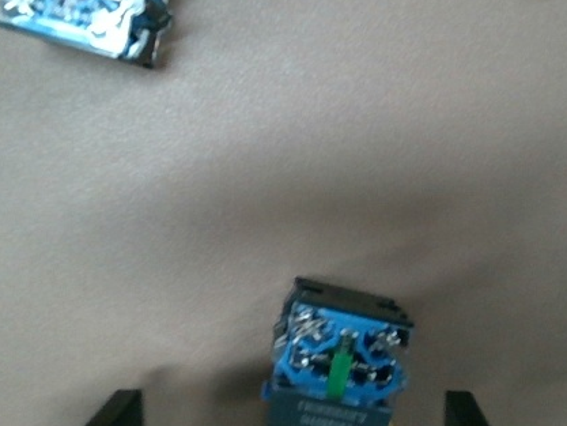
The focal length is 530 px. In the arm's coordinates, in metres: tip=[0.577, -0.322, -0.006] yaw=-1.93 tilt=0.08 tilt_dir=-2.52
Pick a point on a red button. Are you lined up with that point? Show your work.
Red button: pixel (331, 404)
Spot straight below the gripper: (294, 404)
Error right in the image ~ 0.010 m
Error up in the image ~ 0.012 m
Image right, in the arm's axes = (cos(yaw), sin(yaw)) = (cos(-1.93), sin(-1.93)) = (-0.352, -0.936)
Image up, in the arm's axes = (-sin(yaw), cos(yaw)) = (0.936, -0.352)
Move = error right * image right + error up * image up = 0.010 * (-0.352, -0.936) + 0.012 * (0.936, -0.352) = (0.008, -0.014) m
New position = tip + move = (0.577, -0.322) + (0.008, -0.014) = (0.585, -0.336) m
Length of the move = sqrt(0.008**2 + (-0.014)**2) = 0.016 m
Lined up (within 0.02 m)? 0.016 < 0.02, so yes
